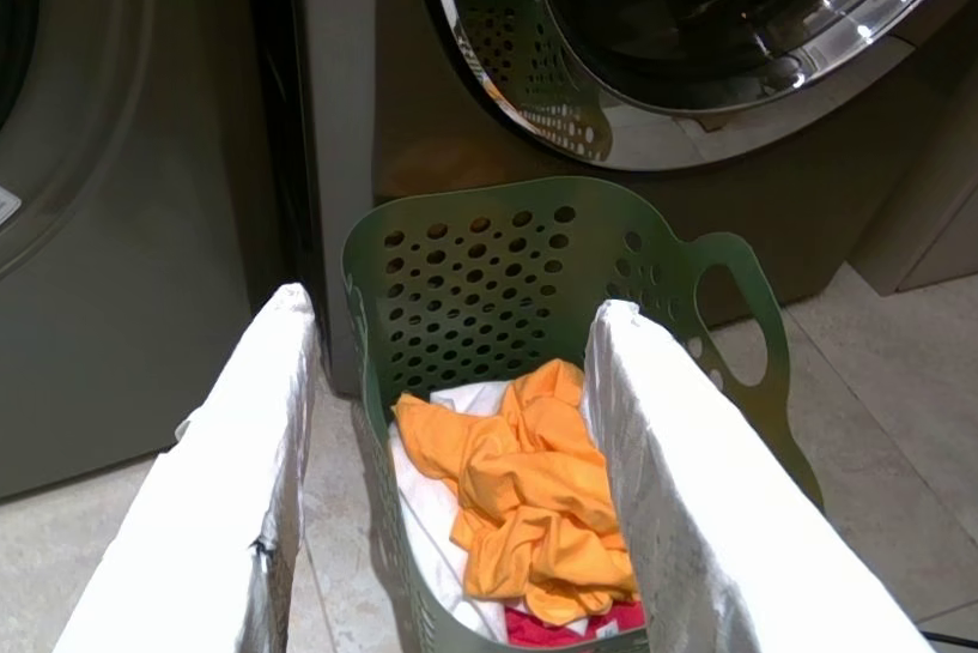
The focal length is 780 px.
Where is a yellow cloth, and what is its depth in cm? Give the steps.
Location: (517, 461)
Opposite edges: (494, 416), (547, 624)
Span in pixels = √((547 - 494)² + (624 - 416)²) = 215 px
Actual span ≈ 18.5 cm
Distance from the camera = focal length · actual span / span in pixels = 780 · 18.5 / 215 = 67.1 cm
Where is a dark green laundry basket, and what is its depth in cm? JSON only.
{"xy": [485, 267], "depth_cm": 72.3}
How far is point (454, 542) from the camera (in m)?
0.680
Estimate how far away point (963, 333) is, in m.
0.963
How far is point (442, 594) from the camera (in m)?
0.678
